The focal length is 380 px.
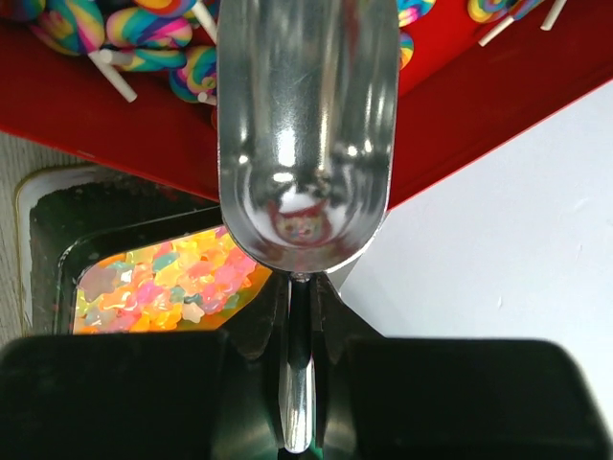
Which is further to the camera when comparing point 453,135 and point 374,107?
point 453,135

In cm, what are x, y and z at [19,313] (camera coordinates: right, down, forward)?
(-15.7, 4.6, 20.2)

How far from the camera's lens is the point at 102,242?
0.465 feet

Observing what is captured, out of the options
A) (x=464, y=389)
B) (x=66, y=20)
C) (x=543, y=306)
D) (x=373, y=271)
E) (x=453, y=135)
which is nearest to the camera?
(x=464, y=389)

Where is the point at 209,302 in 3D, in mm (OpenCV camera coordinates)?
(-85, 63, 322)

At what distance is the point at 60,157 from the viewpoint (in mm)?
159

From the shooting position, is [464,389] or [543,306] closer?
[464,389]

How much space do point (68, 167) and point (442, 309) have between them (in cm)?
57.4

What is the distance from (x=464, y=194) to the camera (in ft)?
1.747

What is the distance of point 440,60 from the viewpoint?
0.638ft

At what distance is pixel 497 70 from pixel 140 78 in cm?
16.2

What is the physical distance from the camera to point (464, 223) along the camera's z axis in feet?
1.789

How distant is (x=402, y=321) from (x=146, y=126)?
2.024 feet

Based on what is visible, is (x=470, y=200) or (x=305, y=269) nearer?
(x=305, y=269)

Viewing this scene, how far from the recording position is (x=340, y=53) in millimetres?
105

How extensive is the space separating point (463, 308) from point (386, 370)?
1.999ft

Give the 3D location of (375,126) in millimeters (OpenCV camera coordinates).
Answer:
(21, -32, 116)

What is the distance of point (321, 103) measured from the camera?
0.366ft

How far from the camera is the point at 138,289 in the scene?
0.244 m

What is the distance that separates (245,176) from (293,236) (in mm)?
25

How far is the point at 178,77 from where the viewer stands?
13.3 centimetres

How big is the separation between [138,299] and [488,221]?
460 millimetres

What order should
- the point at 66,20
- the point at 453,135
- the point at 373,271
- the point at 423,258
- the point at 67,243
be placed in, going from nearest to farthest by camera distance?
the point at 66,20 → the point at 67,243 → the point at 453,135 → the point at 423,258 → the point at 373,271
